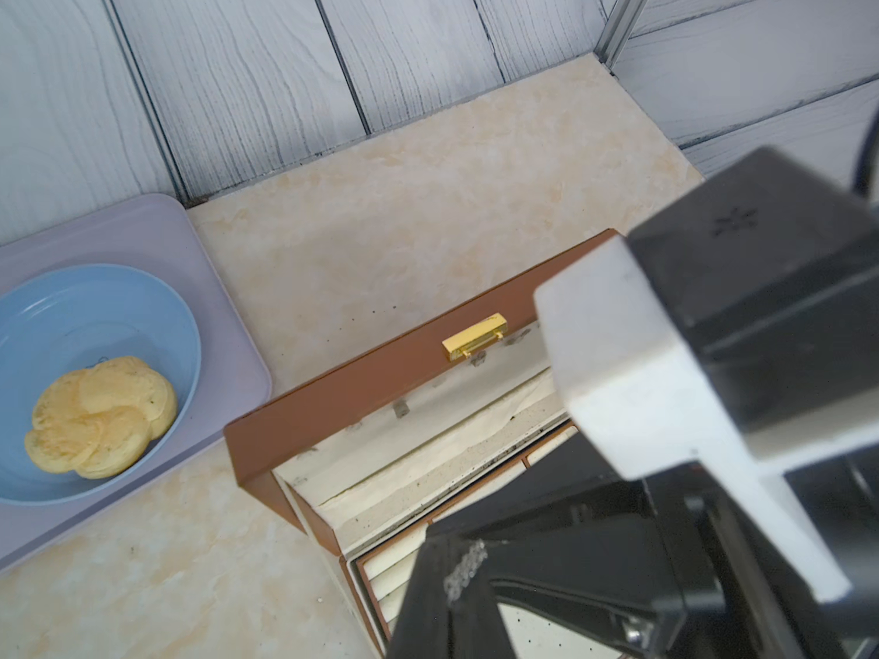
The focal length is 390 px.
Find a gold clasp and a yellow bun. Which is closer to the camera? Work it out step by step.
Gold clasp: pixel (487, 332), depth ≈ 18.7 cm
Yellow bun: pixel (125, 429), depth ≈ 30.8 cm
Comparison: 18.7 < 30.8
Answer: gold clasp
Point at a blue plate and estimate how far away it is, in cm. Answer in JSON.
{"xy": [86, 315], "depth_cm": 35.8}
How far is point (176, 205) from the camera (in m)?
0.415
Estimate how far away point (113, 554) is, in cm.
31.2
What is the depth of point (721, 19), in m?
0.496
